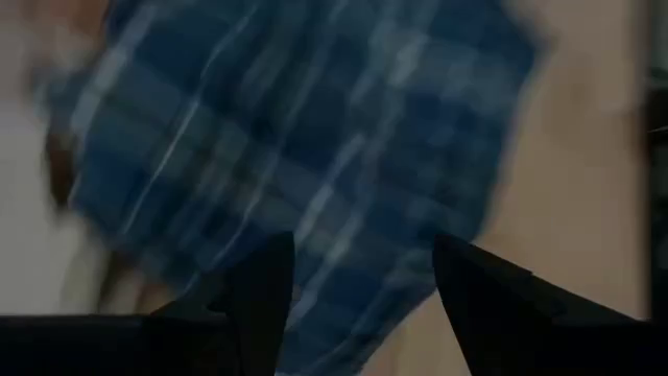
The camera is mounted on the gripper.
| greater camera distance (the point at 607,78, the point at 615,242) | The point at 607,78 |
| the point at 538,181 z-depth | 27.7 centimeters |
| farther of the point at 257,170 and the point at 580,114 | The point at 580,114 |
| the point at 637,117 depth (from camera) | 31.5 centimeters |
| the point at 617,281 observed depth | 26.8 centimeters |
| true distance the point at 615,242 to the point at 257,170 | 29.3 centimeters |
